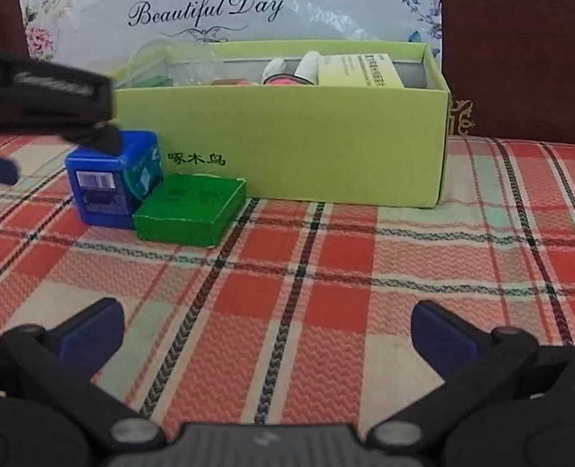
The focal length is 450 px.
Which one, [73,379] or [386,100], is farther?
[386,100]

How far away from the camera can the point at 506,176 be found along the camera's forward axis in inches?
13.67

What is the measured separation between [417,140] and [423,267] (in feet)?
0.276

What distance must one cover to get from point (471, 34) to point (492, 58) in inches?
1.31

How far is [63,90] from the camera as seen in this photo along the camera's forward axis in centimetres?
16.3

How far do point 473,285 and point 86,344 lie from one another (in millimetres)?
218

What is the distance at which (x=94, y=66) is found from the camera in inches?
18.55

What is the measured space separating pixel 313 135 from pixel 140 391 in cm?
19.6

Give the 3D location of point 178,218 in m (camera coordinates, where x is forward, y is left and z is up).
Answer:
(0.288, 0.071, 0.010)

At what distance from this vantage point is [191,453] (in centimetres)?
5.4

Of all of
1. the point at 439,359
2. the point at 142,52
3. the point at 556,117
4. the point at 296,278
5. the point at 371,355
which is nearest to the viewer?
the point at 439,359

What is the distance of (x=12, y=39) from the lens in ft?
1.534

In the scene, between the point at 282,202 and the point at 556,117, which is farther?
the point at 556,117

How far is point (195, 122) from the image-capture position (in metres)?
0.313

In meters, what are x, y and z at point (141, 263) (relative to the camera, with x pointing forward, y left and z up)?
(0.281, 0.094, -0.020)

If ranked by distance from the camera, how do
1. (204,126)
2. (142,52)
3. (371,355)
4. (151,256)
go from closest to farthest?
(371,355), (151,256), (204,126), (142,52)

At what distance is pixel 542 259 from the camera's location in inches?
10.43

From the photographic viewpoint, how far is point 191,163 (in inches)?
13.18

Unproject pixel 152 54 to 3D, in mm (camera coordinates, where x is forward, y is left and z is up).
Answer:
(426, 139, 185)

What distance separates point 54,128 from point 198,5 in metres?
0.304

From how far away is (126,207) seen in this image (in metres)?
0.300

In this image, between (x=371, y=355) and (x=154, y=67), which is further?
(x=154, y=67)

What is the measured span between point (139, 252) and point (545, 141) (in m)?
0.415
